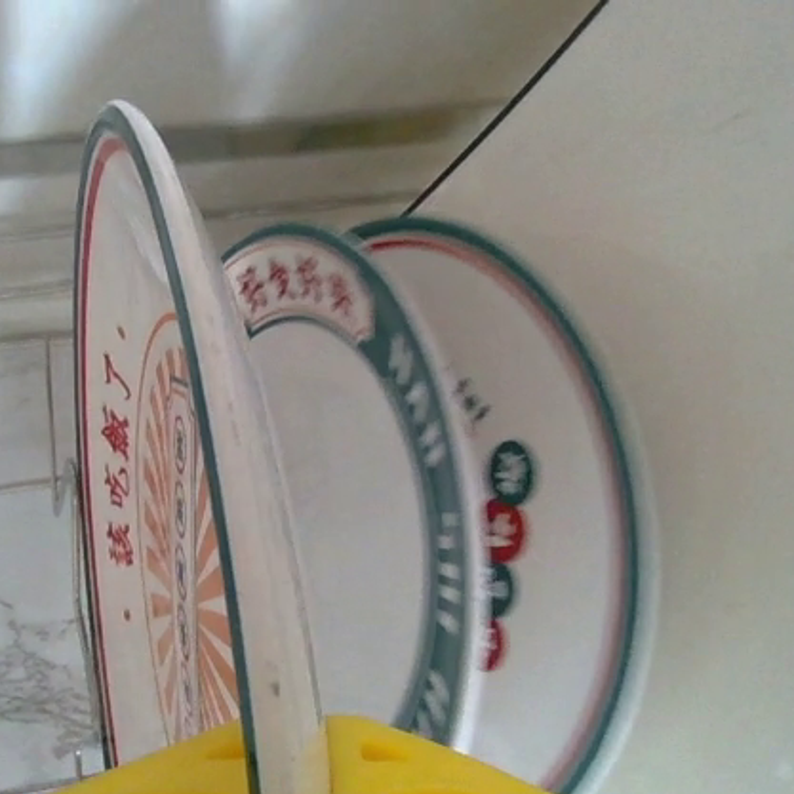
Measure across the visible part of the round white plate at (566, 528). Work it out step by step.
Actual size: about 12.8 cm
Edge pixels: (468, 230), (594, 788)
Apparent size = sqrt((594 - 468)^2 + (788 - 230)^2) = 572 px
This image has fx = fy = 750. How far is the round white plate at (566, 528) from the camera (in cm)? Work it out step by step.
Distance from the camera = focal length * actual size / apparent size = 750 * 12.8 / 572 = 16.8 cm
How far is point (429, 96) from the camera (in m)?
0.242
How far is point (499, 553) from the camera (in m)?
0.187
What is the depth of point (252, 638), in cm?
6.1
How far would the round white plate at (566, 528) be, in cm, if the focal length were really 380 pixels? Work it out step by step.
Distance from the camera = focal length * actual size / apparent size = 380 * 12.8 / 572 = 8.5 cm
